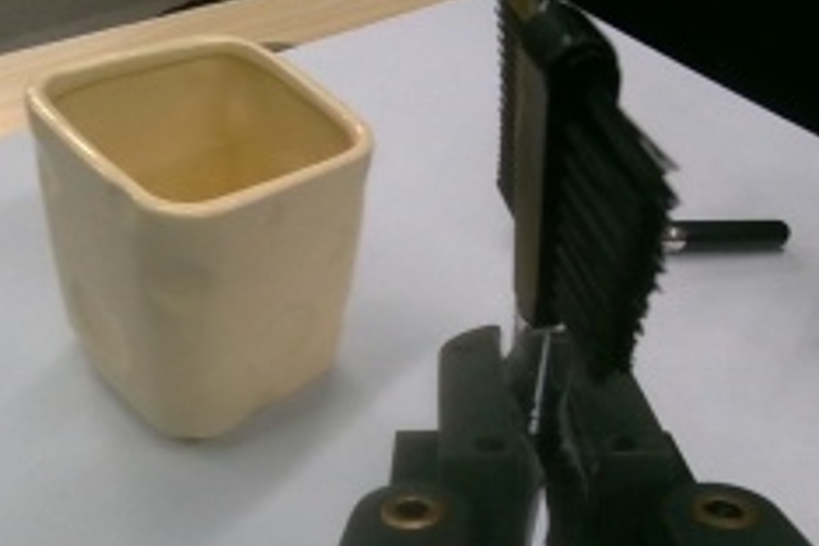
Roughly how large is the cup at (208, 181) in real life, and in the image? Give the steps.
Actual span ~ 12.6 cm
Edge pixels: (185, 44), (248, 413)
Apparent span = sqrt((248 - 185)**2 + (413 - 44)**2) = 374 px
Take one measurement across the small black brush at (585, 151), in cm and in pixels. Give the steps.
Actual span ~ 3.6 cm
Edge pixels: (583, 14), (589, 371)
Apparent span = sqrt((589 - 583)**2 + (371 - 14)**2) = 357 px
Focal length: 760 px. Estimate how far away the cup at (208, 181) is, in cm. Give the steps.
Distance from the camera = focal length * actual span / apparent span = 760 * 12.6 / 374 = 25.6 cm
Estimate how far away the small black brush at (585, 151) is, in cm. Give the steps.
Distance from the camera = focal length * actual span / apparent span = 760 * 3.6 / 357 = 7.7 cm
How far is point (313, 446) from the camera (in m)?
0.283
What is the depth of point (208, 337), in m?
0.227
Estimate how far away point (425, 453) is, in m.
0.090
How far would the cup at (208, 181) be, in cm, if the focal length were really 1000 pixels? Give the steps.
Distance from the camera = focal length * actual span / apparent span = 1000 * 12.6 / 374 = 33.7 cm
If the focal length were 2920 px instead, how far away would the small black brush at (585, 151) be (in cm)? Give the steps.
Distance from the camera = focal length * actual span / apparent span = 2920 * 3.6 / 357 = 29.4 cm
